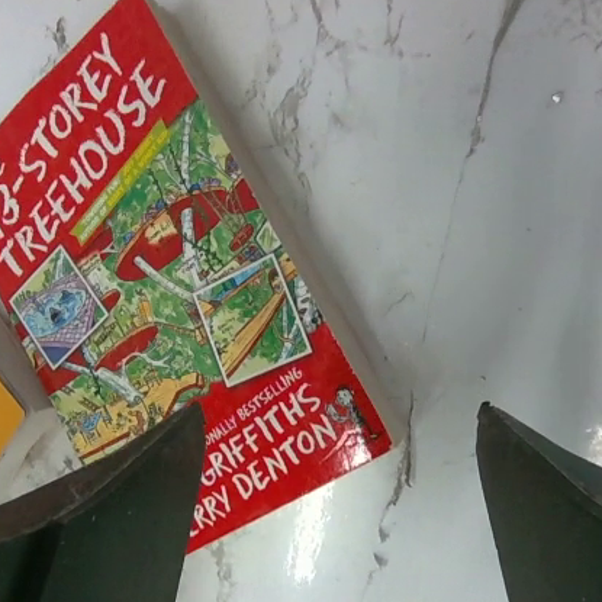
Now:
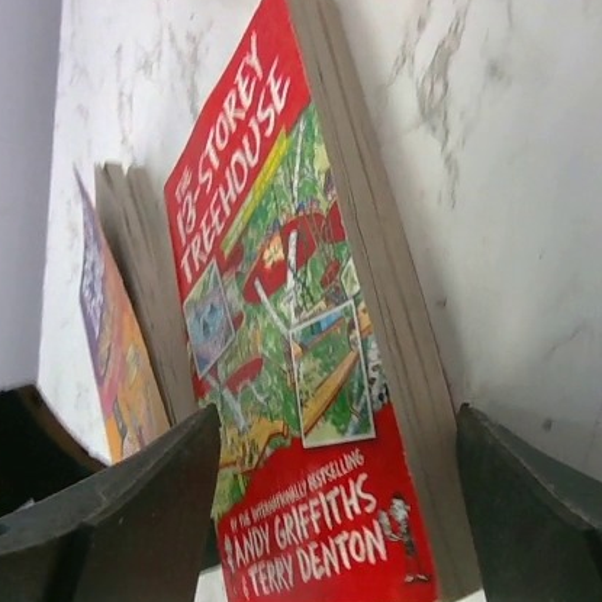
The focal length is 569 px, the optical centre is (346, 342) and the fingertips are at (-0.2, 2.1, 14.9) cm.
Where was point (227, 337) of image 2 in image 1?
[95, 318]
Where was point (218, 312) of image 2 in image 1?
[76, 297]
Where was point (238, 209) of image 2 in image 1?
[98, 195]
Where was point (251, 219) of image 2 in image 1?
[121, 202]
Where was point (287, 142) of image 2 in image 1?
[168, 133]
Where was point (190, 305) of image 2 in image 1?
[25, 298]
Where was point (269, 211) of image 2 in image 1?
[148, 193]
